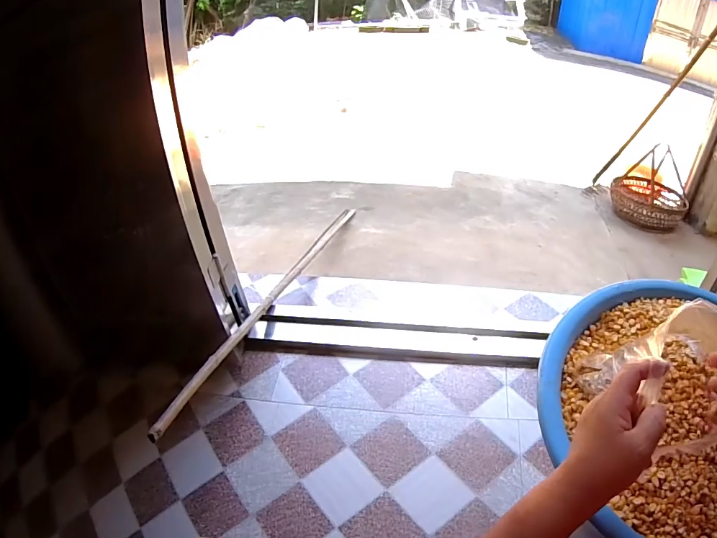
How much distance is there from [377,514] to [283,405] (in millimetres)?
362

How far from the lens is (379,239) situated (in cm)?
187.4

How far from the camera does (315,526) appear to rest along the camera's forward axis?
0.807 meters

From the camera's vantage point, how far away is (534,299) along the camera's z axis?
4.599ft

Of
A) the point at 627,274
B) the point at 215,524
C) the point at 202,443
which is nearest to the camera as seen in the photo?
the point at 215,524

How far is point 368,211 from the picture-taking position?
2153mm

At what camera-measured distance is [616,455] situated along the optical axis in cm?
25.2

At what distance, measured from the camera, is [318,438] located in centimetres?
95.7

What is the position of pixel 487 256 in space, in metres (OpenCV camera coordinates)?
(0.502, -0.051, 1.684)

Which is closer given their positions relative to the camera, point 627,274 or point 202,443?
point 202,443

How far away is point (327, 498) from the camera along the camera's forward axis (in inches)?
33.50

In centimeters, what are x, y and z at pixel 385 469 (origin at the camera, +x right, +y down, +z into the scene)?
(4.2, 42.6, 88.5)

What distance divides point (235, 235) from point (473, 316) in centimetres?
127.5

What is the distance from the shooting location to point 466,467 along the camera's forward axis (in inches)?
33.91

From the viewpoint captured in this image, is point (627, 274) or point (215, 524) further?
point (627, 274)

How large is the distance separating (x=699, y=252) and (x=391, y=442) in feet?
5.835

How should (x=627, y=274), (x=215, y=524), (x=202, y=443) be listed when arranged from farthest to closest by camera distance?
1. (x=627, y=274)
2. (x=202, y=443)
3. (x=215, y=524)

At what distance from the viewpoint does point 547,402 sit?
0.422 meters

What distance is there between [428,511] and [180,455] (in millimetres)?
616

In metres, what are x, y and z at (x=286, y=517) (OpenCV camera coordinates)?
(-0.182, 0.503, 0.823)

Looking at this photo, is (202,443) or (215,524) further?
(202,443)

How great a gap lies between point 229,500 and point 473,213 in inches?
63.31

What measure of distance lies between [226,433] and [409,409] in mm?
458
